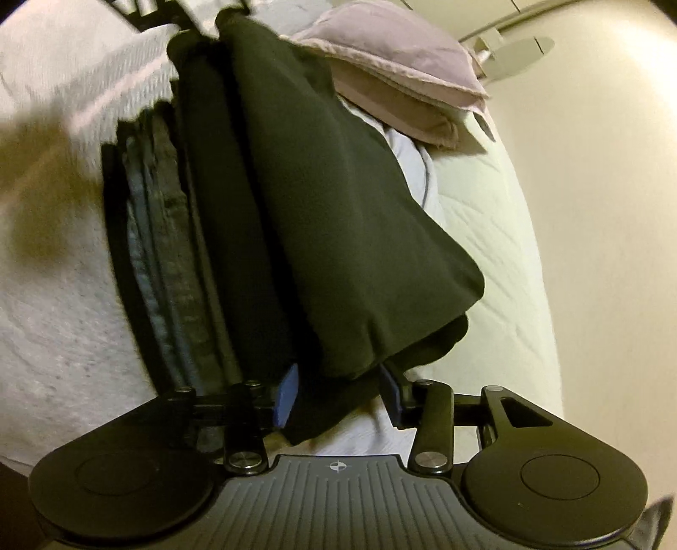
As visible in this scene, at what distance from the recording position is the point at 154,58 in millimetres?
283

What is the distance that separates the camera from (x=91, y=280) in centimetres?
18.3

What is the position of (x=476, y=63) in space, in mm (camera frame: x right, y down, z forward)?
(734, -1114, 1145)

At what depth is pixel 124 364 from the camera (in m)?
0.186

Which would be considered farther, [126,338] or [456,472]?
[126,338]

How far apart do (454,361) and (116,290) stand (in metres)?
0.375

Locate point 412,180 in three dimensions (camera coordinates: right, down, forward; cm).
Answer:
(15.2, -19.2, 53.5)

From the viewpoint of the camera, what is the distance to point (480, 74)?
115.8cm

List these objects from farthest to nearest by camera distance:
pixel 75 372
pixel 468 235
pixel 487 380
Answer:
pixel 468 235 → pixel 487 380 → pixel 75 372

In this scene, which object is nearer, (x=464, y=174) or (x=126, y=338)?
(x=126, y=338)

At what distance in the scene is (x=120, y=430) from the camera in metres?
0.058

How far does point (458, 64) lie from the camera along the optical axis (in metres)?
0.556

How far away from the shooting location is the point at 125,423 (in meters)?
0.061

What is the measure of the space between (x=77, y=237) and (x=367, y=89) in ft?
2.053

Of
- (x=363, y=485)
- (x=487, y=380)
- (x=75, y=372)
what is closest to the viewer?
(x=363, y=485)

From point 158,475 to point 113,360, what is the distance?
0.594ft

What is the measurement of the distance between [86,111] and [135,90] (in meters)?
0.071

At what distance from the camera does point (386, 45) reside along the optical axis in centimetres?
51.3

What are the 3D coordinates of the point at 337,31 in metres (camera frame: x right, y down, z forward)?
(0.016, -0.548, 0.511)

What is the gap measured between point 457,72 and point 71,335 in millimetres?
795

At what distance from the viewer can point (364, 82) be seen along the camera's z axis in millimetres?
574

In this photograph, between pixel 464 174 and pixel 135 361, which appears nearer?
pixel 135 361

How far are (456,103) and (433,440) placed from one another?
2.287 feet
